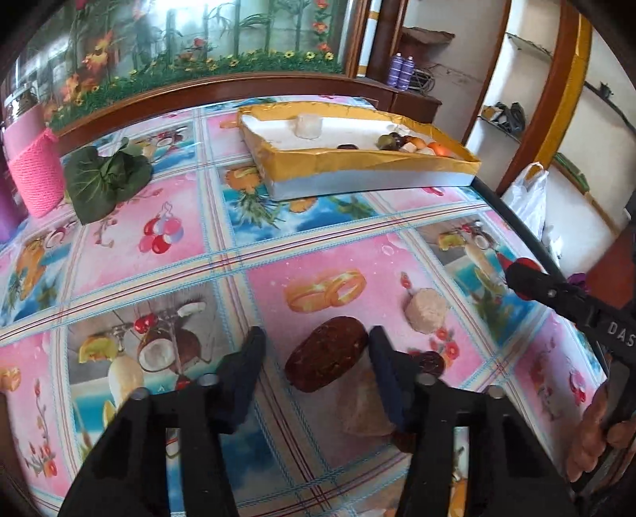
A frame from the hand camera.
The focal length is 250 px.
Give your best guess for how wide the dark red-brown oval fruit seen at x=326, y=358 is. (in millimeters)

Around 25 mm.

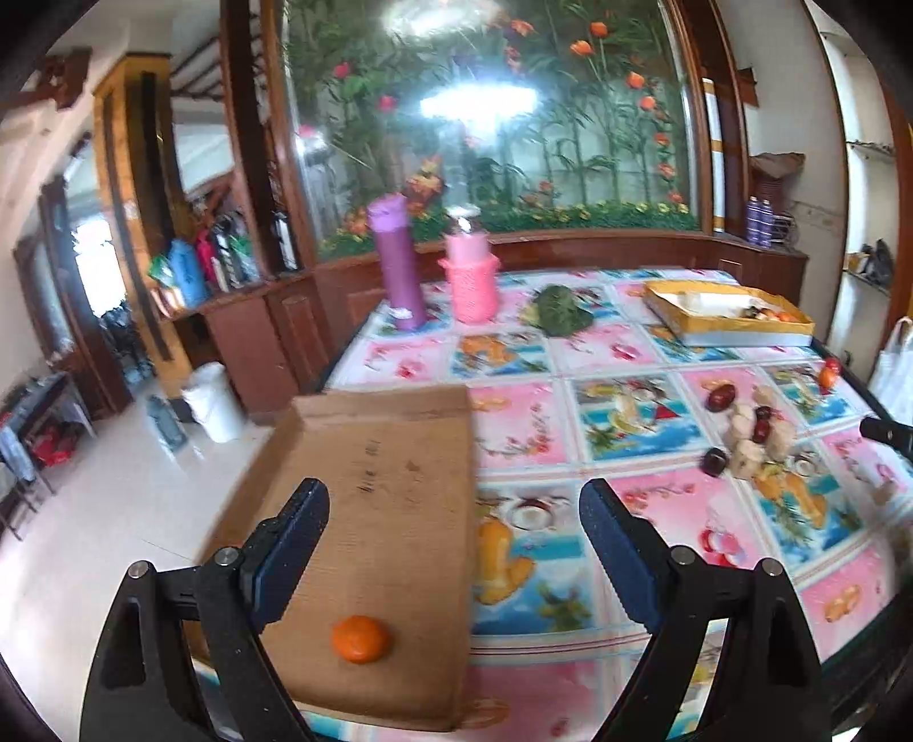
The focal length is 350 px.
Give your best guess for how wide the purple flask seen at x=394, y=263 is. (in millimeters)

Around 57 mm.

